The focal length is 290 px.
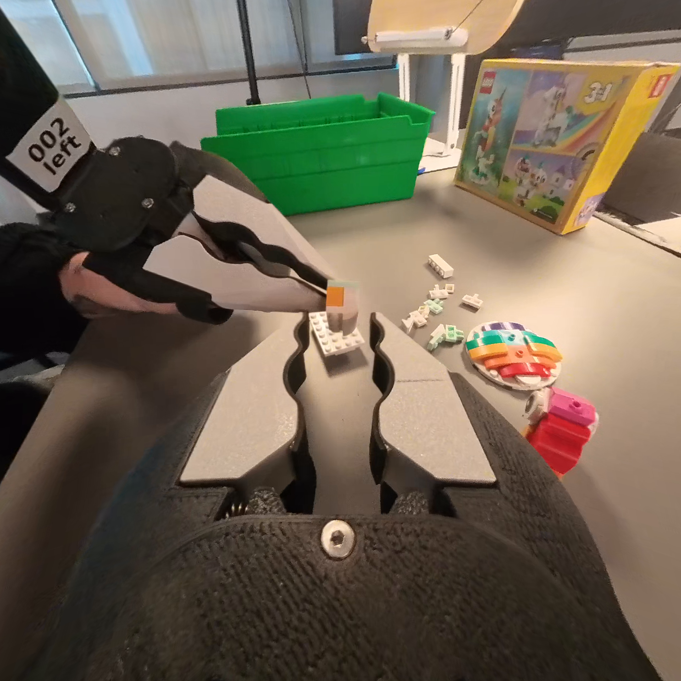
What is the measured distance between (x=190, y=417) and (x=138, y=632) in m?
0.045

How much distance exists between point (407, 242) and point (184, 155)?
0.245 m

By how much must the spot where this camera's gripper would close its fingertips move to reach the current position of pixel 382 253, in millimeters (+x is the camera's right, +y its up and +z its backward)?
(48, 86, -173)

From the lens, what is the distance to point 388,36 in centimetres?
47.8

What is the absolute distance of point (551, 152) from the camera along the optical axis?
1.020 ft

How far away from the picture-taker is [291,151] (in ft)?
1.130

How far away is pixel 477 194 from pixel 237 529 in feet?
1.620

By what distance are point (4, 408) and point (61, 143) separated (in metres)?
0.303

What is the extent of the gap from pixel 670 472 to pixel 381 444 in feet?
0.635

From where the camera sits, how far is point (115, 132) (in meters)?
2.206

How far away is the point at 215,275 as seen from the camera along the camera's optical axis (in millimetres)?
146

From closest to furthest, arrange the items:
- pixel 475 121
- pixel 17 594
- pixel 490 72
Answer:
pixel 17 594, pixel 490 72, pixel 475 121

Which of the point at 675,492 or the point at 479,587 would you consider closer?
the point at 479,587

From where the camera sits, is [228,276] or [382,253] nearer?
[228,276]

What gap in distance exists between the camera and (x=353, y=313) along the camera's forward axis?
0.445ft

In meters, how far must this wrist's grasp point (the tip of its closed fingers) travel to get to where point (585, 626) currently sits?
0.130

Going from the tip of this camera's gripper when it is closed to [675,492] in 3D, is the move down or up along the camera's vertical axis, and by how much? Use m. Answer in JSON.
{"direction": "down", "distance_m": 0.093}

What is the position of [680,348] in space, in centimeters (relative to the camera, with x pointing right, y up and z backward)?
(25.2, -0.6, -21.2)

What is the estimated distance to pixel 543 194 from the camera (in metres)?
0.333

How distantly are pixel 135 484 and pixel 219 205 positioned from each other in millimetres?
141

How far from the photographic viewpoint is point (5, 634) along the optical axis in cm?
12.5

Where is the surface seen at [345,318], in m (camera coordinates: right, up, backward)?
(0.002, 0.010, -0.136)

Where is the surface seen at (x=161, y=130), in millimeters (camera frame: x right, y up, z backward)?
(-1417, 1664, -2262)

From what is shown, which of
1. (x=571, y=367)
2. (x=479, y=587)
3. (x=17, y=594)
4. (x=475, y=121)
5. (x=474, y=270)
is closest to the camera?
(x=479, y=587)

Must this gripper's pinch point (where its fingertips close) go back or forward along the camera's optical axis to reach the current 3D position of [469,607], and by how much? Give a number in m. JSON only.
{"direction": "back", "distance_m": 0.111}

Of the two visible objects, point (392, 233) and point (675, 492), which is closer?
point (675, 492)

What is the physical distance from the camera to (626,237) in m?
0.321
